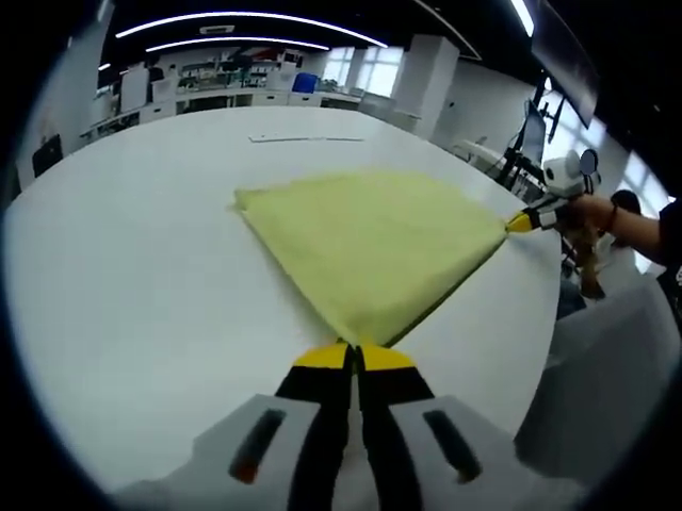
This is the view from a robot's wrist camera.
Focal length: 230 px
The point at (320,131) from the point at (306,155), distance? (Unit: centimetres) 21.7 cm.
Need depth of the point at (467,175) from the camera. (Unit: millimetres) 588 mm.
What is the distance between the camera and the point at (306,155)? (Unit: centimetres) 38.0 cm.
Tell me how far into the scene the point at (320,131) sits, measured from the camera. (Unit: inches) 21.3 in.
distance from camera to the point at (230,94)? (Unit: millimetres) 1633 mm.
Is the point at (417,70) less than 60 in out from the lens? No.
